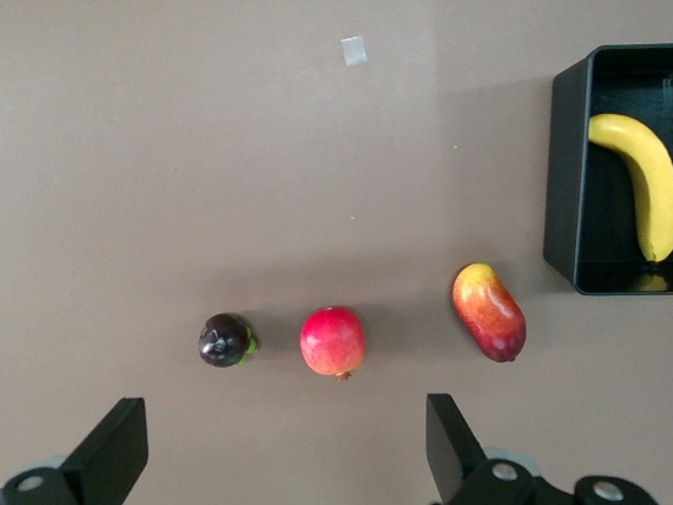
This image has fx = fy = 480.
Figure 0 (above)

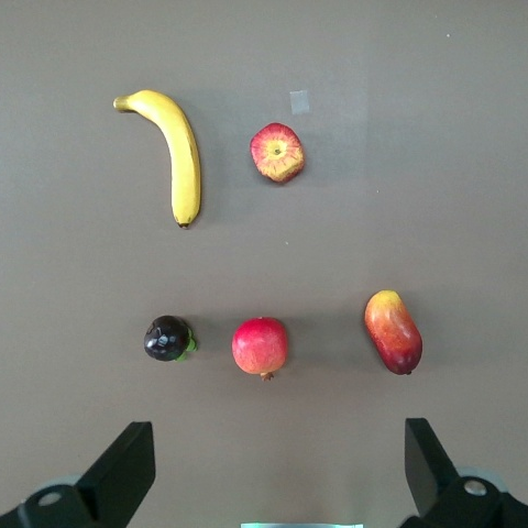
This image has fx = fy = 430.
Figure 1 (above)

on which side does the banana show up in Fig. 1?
left
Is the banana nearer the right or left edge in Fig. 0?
right
